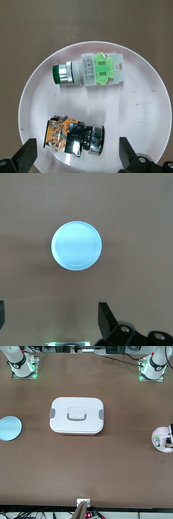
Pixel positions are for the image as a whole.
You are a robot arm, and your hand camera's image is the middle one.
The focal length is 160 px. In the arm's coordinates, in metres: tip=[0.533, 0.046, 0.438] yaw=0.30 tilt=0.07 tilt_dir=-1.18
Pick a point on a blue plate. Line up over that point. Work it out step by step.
Blue plate: pixel (76, 245)
Spot straight below the gripper: (58, 242)
Error right in the image: about 0.069 m
Error up in the image: about -0.014 m
Image right, in the arm's axes = (cos(yaw), sin(yaw)) = (cos(0.30), sin(0.30)) = (0.955, 0.296)
Image up, in the arm's axes = (-sin(yaw), cos(yaw)) = (-0.296, 0.955)
Move = error right * image right + error up * image up = 0.069 * (0.955, 0.296) + (-0.014) * (-0.296, 0.955) = (0.070, 0.007) m
Goal = tip + move = (0.533, 0.046) + (0.070, 0.007) = (0.603, 0.053) m
Length of the move = sqrt(0.070^2 + 0.007^2) = 0.070 m
Lined up before moving (within 0.02 m)? 0.070 >= 0.02, so no
